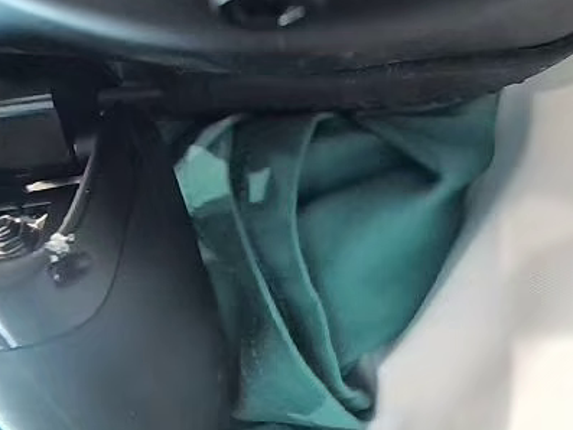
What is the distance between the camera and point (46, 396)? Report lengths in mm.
59 mm
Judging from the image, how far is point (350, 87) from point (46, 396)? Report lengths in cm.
6.7 cm
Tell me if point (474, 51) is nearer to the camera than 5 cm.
no
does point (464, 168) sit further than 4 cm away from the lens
yes
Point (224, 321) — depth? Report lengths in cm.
8.6 cm
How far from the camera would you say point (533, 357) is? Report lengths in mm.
145 mm
